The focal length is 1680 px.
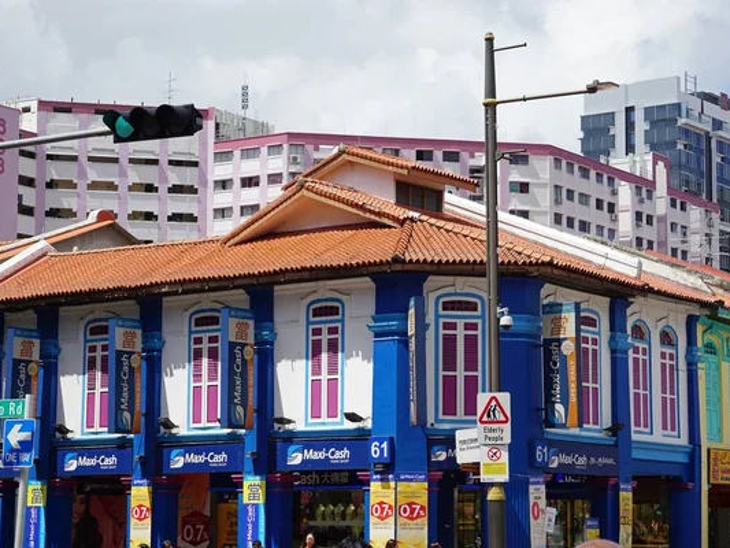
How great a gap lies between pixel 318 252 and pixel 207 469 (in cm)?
560

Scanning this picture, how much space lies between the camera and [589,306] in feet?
125

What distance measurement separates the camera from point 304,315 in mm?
36765

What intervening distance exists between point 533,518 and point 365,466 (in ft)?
12.1

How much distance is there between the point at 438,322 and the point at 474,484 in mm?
3752

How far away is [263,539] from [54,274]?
9919mm

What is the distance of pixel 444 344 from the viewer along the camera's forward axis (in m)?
35.6

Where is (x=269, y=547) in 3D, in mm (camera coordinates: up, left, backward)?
(-5903, 2071, -36398)

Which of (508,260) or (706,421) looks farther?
(706,421)

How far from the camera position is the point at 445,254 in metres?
34.9

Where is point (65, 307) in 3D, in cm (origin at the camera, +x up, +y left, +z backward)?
(-81, 725, -4079)

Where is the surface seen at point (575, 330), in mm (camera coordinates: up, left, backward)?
(-1199, -4451, -35488)

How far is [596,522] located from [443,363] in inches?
226

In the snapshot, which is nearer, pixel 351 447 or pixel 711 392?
pixel 351 447

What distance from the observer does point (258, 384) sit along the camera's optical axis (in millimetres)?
36995

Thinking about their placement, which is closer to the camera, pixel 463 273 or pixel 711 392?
pixel 463 273

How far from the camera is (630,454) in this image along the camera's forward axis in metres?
38.8

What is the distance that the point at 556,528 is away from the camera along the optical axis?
38364mm

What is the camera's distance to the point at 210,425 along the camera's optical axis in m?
37.9

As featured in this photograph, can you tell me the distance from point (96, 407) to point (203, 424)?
332 cm

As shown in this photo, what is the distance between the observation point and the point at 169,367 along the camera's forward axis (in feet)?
127
